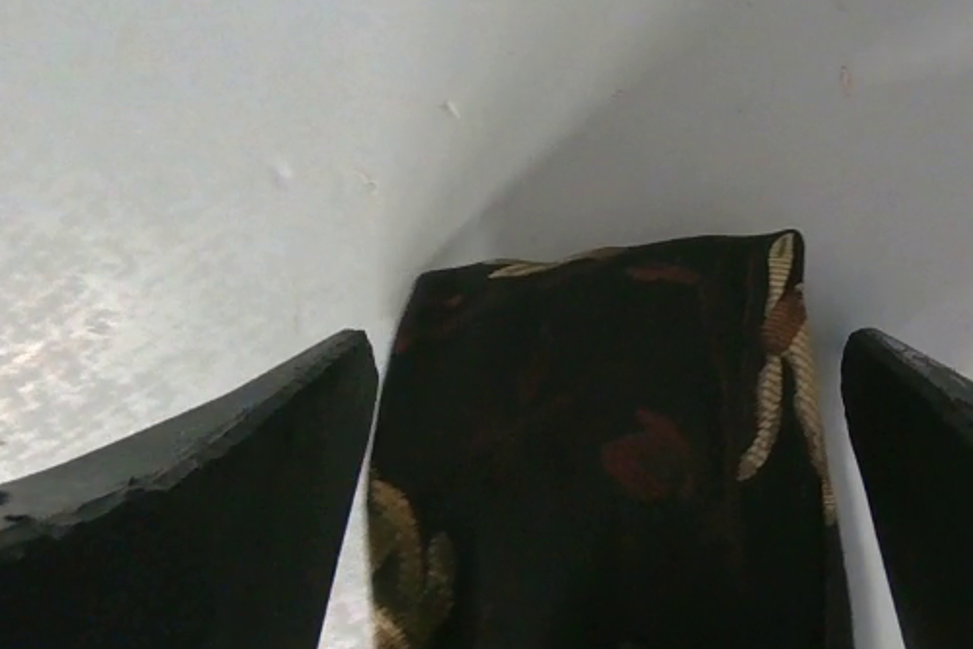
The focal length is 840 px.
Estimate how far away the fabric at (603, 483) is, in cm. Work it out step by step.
Real size: about 5.4 cm
Opposite edges: (367, 500), (827, 468)
Size in pixels = sqrt((827 - 367)^2 + (500 - 468)^2) = 461 px
Depth = focal length * real size / size in pixels = 840 * 5.4 / 461 = 9.8 cm
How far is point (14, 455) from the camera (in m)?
0.172
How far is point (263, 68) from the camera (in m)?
0.140
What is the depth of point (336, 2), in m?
0.136
